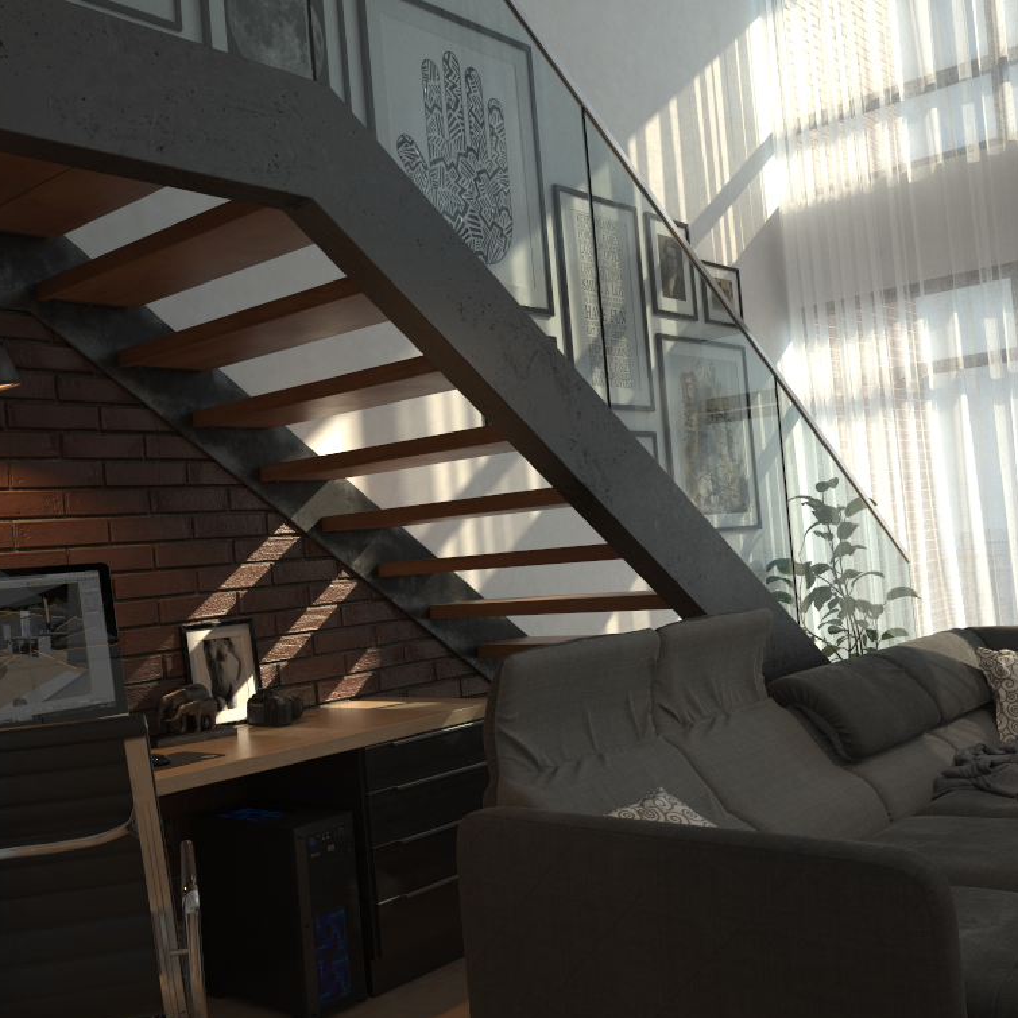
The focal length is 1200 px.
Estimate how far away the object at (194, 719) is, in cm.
348.5
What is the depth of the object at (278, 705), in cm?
369.5
